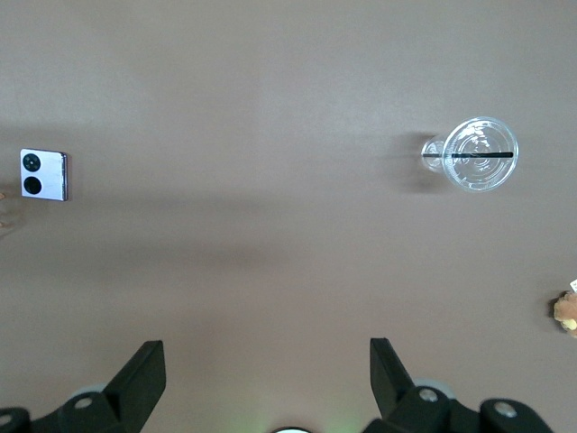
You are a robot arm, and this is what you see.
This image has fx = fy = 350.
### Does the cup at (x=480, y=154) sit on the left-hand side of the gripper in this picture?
nope

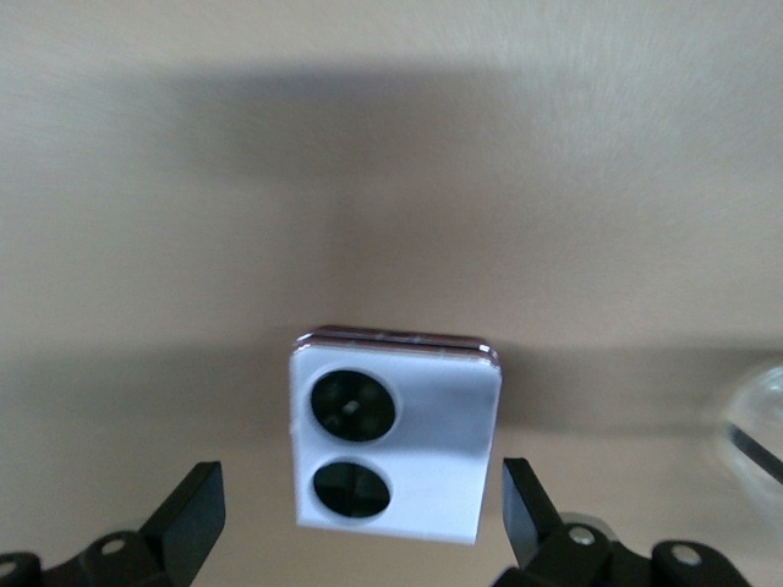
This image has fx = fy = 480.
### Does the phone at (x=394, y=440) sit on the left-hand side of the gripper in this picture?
nope

